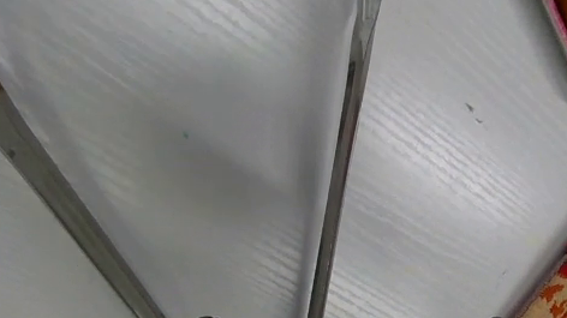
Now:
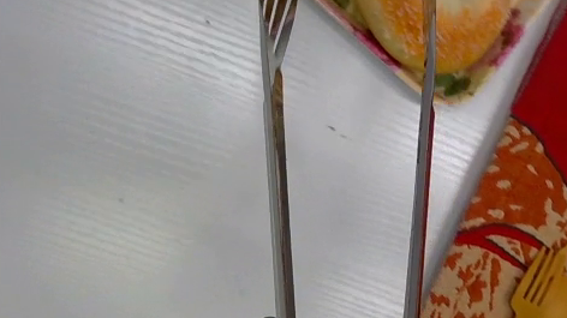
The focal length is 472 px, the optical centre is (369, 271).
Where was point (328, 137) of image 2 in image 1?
[464, 118]
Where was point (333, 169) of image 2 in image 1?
[457, 158]
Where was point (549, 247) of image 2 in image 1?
out of view
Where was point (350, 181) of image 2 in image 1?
[470, 177]
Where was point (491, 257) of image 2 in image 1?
out of view
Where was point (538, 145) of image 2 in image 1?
out of view
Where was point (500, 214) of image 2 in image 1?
out of view
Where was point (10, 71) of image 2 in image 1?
out of view
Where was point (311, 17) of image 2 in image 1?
out of view
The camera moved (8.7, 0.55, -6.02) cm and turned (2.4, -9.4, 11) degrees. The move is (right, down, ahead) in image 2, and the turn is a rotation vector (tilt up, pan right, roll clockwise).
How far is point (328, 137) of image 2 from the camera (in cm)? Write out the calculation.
Match in image 1: (464, 118)
Lens distortion: small
With the camera's turn undone = (464, 118) rotated by (-2.4, 9.4, -11) degrees = (515, 110)
Disparity in x = 515 − 328 = 187 px
Pixels from centre = 515 − 369 = 146 px
Depth = (focal length × move right − pixels from centre × move ahead) / disparity = (472 × 8.7 − 146 × (-6.02)) / 187 = (4106.4 − (-878.92)) / 187 = 4985.32 / 187 = 26.7 cm
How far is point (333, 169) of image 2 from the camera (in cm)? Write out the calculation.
Match in image 1: (457, 158)
Lens distortion: small
With the camera's turn undone = (457, 158) rotated by (-2.4, 9.4, -11) degrees = (516, 152)
Disparity in x = 516 − 333 = 183 px
Pixels from centre = 516 − 369 = 147 px
Depth = (focal length × move right − pixels from centre × move ahead) / disparity = (472 × 8.7 − 147 × (-6.02)) / 183 = (4106.4 − (-884.94)) / 183 = 4991.34 / 183 = 27.3 cm
